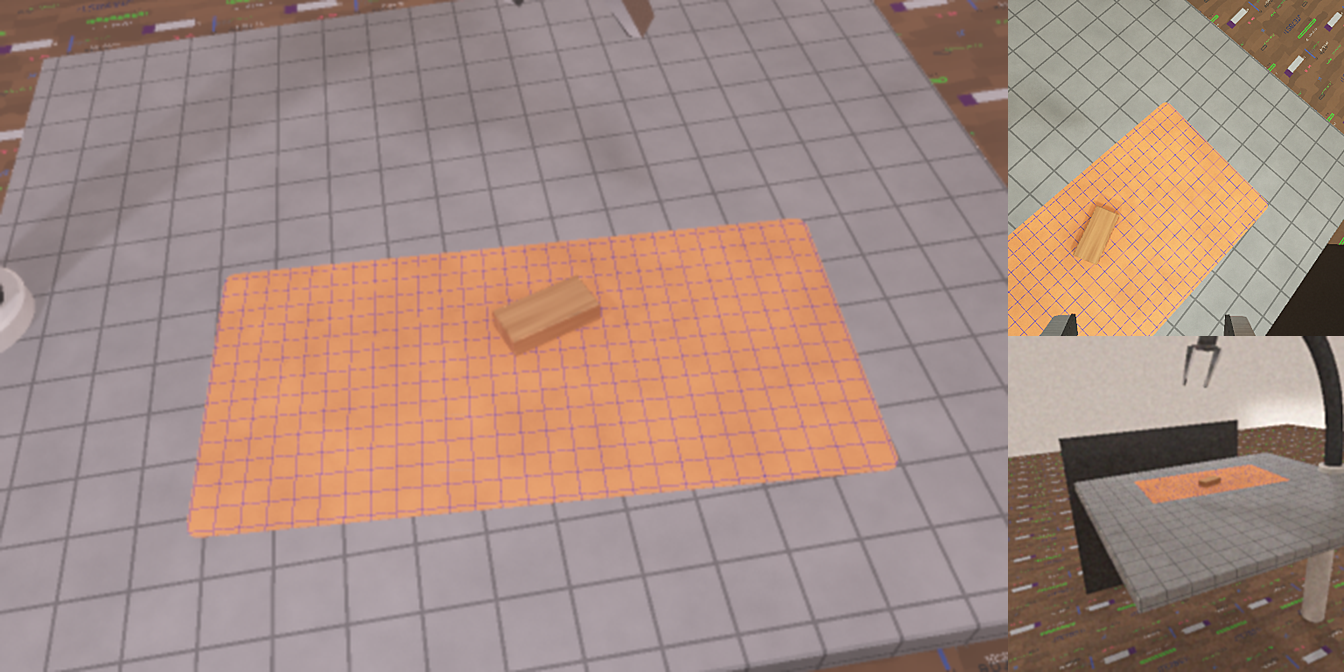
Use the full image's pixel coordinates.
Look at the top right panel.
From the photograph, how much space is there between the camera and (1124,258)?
42.0cm

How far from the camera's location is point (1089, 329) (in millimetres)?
395

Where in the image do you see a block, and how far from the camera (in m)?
(1096,235), 0.403 m

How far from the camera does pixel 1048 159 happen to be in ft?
1.429

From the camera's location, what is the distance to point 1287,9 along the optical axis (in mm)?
1346

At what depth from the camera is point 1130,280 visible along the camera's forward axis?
414 millimetres

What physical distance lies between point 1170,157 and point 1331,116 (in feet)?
3.464

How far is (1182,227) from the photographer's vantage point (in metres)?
0.440

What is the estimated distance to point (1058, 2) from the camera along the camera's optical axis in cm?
49.3

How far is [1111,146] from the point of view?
0.452 meters

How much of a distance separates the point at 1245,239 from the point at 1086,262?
23.5cm

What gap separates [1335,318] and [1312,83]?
0.954m

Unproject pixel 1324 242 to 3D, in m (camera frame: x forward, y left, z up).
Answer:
(0.465, -0.234, -0.118)

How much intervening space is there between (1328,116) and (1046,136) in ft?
3.870

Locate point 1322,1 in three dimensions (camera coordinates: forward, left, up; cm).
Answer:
(138.2, -68.5, 77.9)
